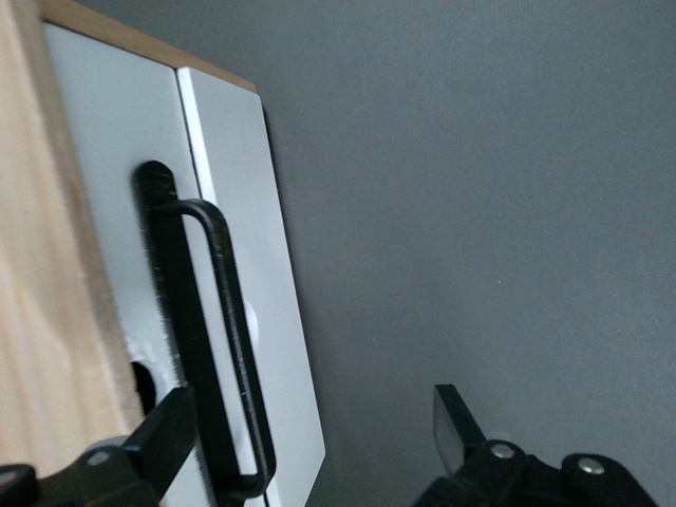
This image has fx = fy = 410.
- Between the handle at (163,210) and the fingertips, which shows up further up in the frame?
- the handle at (163,210)
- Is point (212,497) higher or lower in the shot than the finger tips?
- lower
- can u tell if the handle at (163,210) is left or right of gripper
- left
